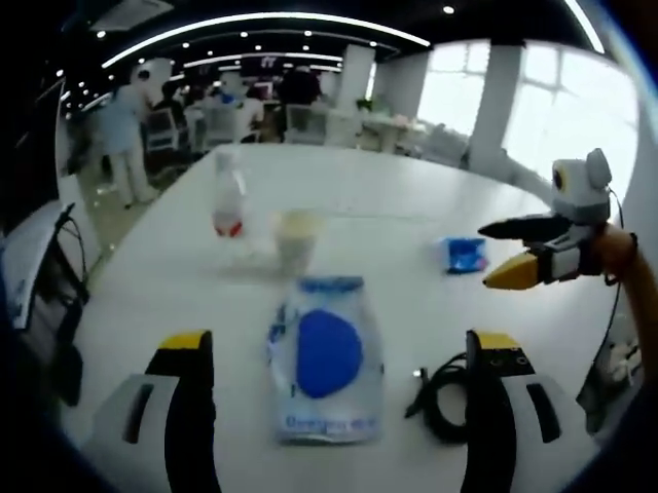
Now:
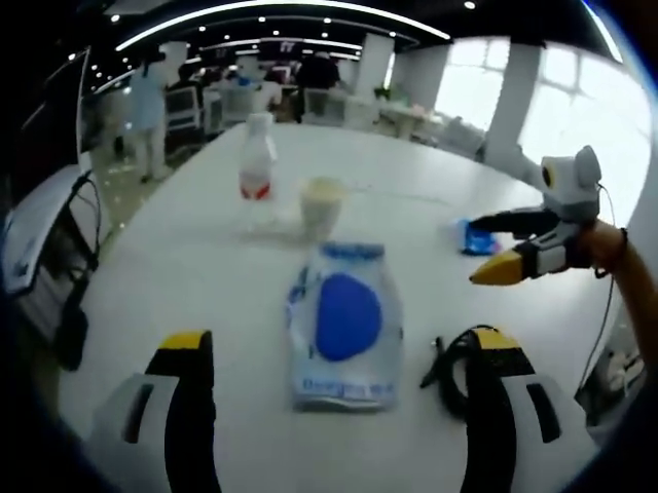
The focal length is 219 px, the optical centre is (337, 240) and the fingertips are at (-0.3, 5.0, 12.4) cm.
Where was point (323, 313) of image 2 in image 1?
[302, 351]
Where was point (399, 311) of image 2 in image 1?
[379, 345]
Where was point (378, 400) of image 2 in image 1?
[360, 435]
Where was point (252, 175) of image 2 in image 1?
[224, 213]
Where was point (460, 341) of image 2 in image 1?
[446, 368]
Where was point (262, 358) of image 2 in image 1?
[246, 396]
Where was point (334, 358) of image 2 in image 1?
[316, 395]
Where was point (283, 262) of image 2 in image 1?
[261, 297]
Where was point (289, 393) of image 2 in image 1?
[273, 431]
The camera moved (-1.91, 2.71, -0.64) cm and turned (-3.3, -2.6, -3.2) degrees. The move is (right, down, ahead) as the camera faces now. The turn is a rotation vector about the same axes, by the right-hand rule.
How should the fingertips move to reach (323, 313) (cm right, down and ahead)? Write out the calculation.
In image 1: (302, 351)
Lens distortion: too large to triangulate
Depth ≈ 22.9 cm
Right of the camera ≈ -1.6 cm
Down from the camera ≈ 8.0 cm
From the fingertips = (right, down, depth) − fingertips = (-1.6, 8.0, 22.9) − (-0.3, 5.0, 12.4) = (-1.3, 3.0, 10.5) cm
Between the fingers? no
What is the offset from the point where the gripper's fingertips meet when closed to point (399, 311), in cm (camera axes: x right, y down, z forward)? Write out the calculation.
In image 1: (379, 345)
Lens distortion: too large to triangulate
Depth ≈ 24.5 cm
Right of the camera ≈ 7.4 cm
Down from the camera ≈ 8.5 cm
From the fingertips = (right, down, depth) − fingertips = (7.4, 8.5, 24.5) − (-0.3, 5.0, 12.4) = (7.7, 3.5, 12.1) cm
Between the fingers? no
